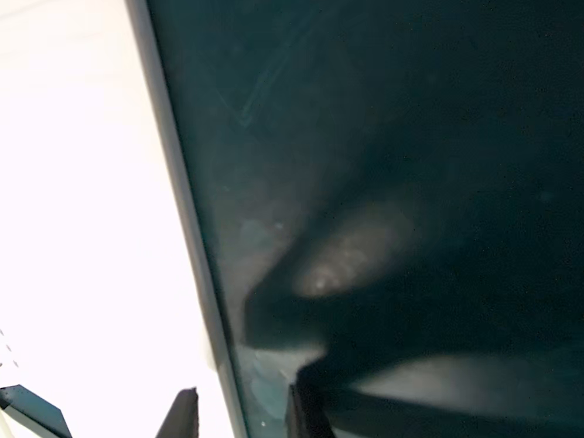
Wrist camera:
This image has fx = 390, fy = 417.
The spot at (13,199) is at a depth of 4.8 inches.
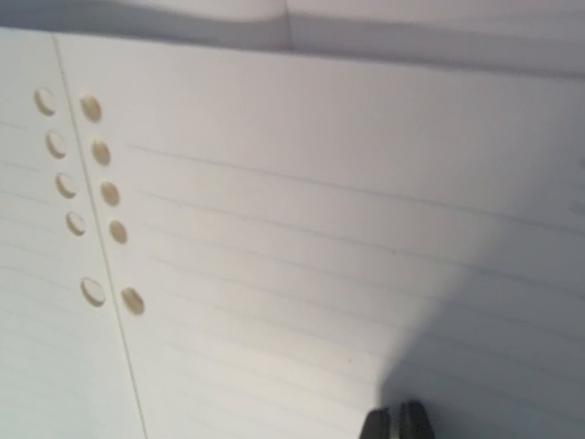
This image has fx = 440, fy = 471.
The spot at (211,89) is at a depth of 3.6 inches.
